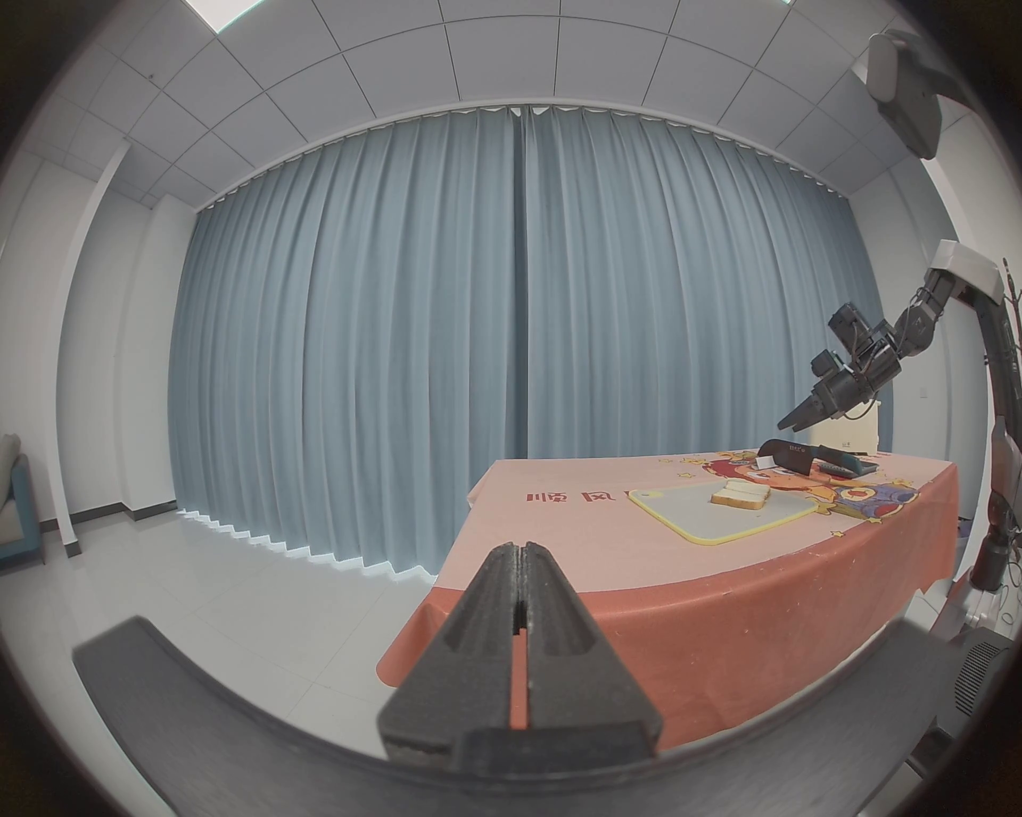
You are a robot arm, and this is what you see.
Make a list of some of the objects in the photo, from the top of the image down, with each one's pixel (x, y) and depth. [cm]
blue curtain: [685, 284]; 118.7 cm
blue curtain: [342, 378]; 129.9 cm
bread slice: [742, 494]; 33.1 cm
white cutting board: [689, 510]; 33.1 cm

